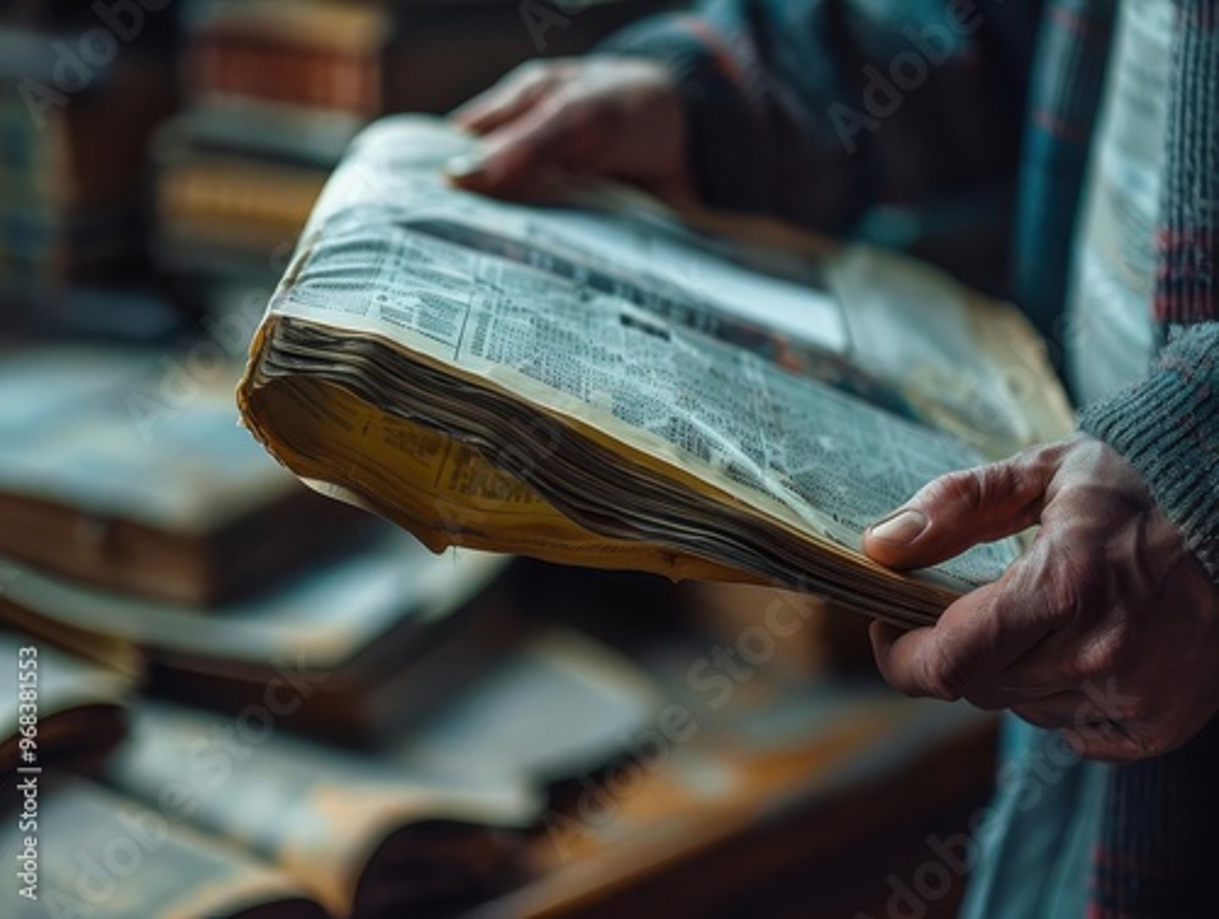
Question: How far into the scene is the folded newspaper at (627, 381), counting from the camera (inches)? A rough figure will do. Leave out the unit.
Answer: 40

